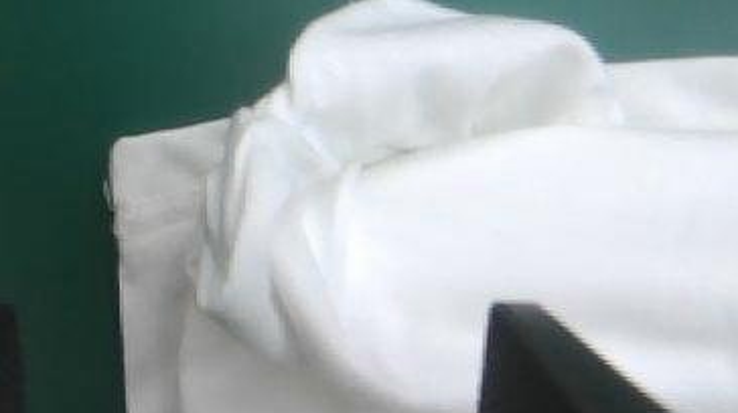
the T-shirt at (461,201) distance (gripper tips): 127 mm
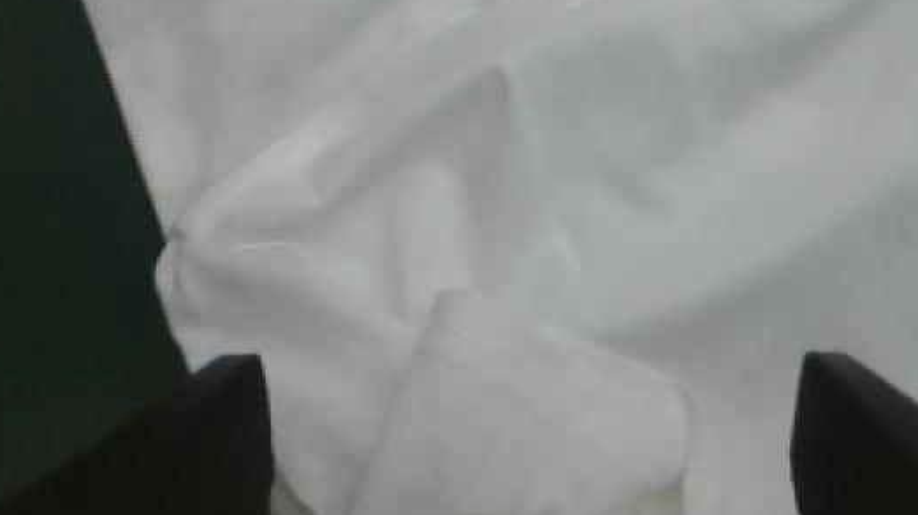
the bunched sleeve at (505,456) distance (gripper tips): 108 mm
